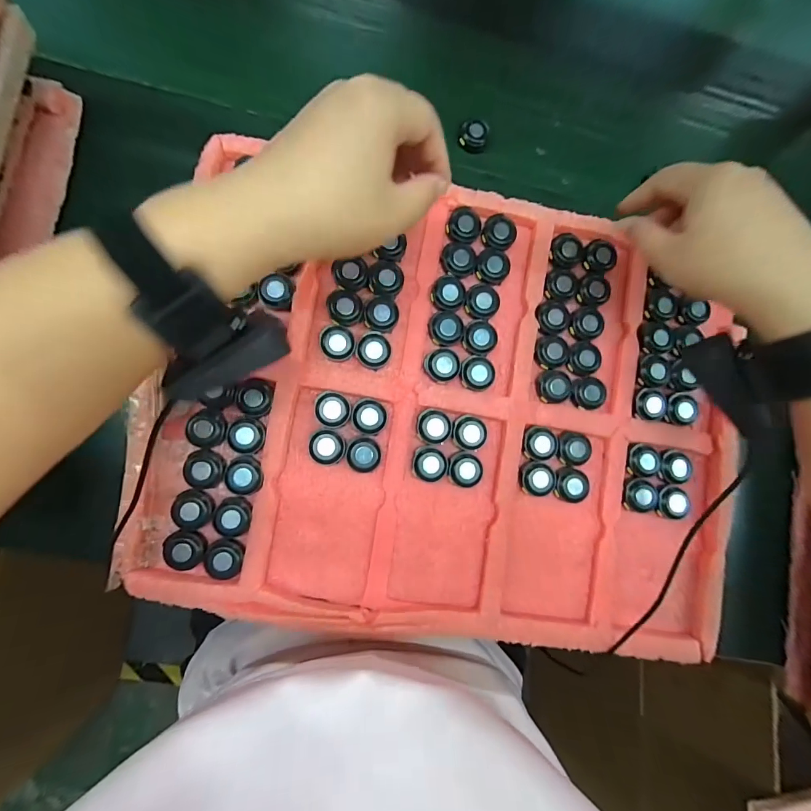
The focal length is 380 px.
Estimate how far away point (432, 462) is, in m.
0.318
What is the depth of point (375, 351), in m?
0.320
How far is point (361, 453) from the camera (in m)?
0.311
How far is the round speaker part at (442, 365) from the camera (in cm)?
32.8
